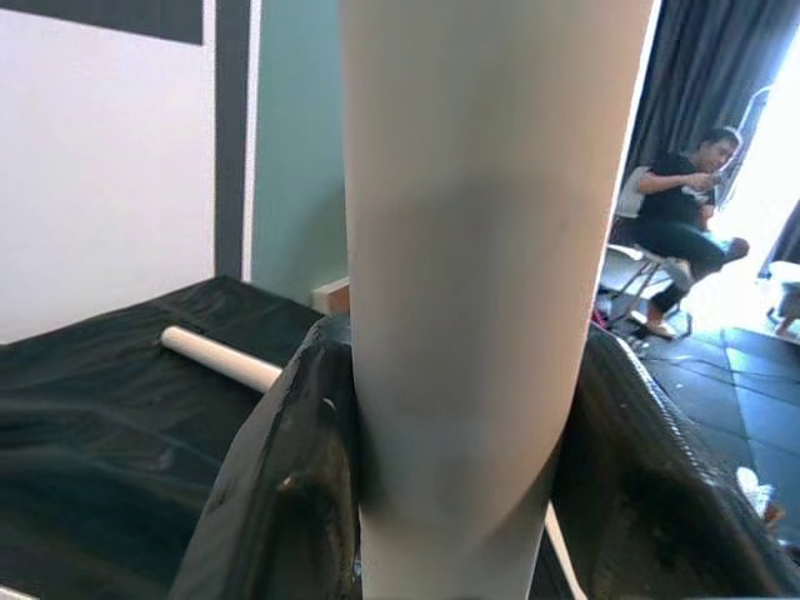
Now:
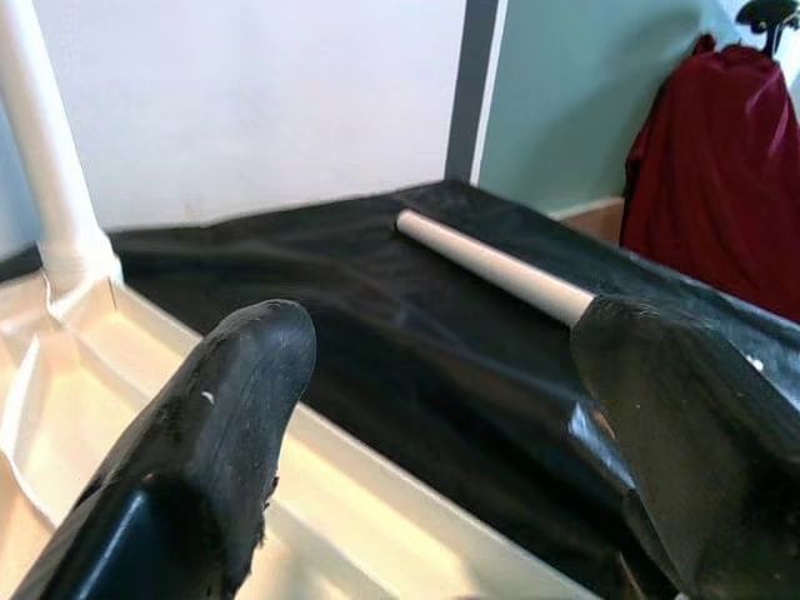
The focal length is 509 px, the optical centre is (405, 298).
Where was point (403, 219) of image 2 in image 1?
[167, 334]
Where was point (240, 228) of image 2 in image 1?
out of view
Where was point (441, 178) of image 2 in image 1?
[212, 275]
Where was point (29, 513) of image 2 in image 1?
out of view
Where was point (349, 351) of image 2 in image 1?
[108, 518]
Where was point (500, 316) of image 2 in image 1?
hidden
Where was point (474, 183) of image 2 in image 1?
[246, 276]
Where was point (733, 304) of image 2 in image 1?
hidden
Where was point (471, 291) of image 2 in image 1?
[241, 410]
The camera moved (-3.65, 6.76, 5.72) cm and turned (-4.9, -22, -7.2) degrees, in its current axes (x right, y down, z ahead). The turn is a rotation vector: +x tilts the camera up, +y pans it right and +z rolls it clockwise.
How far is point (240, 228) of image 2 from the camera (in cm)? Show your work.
In image 1: out of view, so can't triangulate
Depth ≈ 57.5 cm
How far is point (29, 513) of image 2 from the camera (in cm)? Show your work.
In image 1: out of view, so can't triangulate
Depth ≈ 23.4 cm
